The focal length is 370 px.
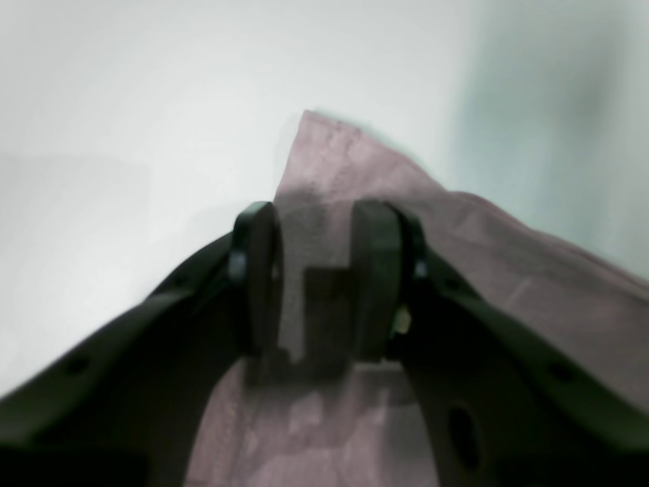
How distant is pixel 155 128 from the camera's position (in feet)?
0.36

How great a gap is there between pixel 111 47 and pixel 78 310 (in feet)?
0.26

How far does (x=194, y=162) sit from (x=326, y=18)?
0.06 meters

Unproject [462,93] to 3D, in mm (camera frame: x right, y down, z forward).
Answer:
(44, -48, 119)

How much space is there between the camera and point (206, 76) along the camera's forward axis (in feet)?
0.37

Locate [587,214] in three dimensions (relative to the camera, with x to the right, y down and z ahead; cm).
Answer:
(9.1, -1.0, 12.6)

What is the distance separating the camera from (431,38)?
0.382ft

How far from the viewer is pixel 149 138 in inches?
4.38

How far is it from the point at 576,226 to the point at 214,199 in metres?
0.12

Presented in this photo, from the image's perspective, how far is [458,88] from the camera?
0.12 metres

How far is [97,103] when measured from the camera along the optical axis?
0.11 metres

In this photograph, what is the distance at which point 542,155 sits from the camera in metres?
0.12

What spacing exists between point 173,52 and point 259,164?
0.135ft

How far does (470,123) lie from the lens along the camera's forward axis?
0.394 ft

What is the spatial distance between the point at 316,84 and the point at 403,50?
3.0 cm

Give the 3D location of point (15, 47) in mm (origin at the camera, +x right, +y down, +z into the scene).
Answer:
(-89, -56, 105)

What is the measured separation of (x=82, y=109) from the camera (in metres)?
0.11

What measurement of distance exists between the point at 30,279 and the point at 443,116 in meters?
0.14
